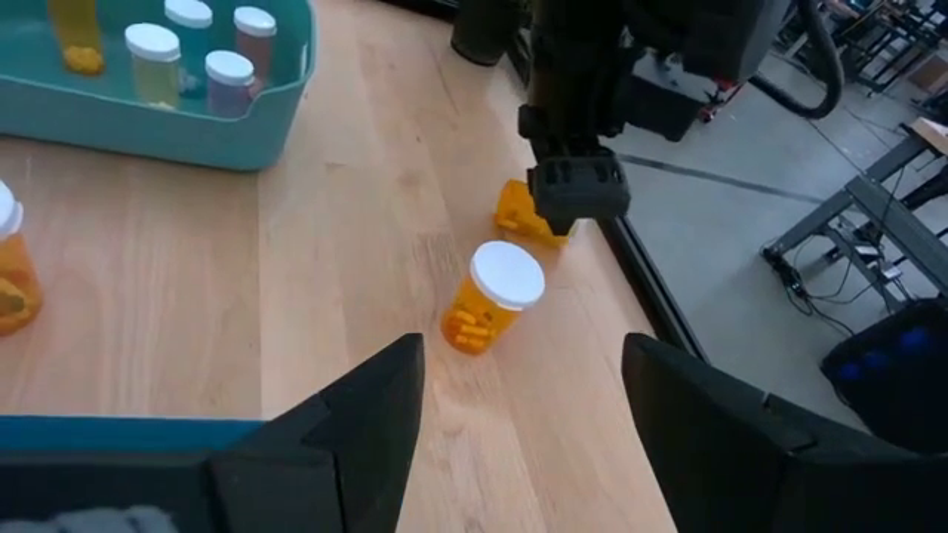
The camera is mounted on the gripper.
Q1. Camera-to-orange bottle seen at [21, 295] range, in centimetres?
A1. 20.7

Q2. From this photo, how wide is the white cap seen at [505, 267], in centimetres?
A2. 4.3

Q3. Distance of the orange bottle seen at [21, 295] relative to the white cap seen at [505, 267], in centimetres?
A3. 22.6

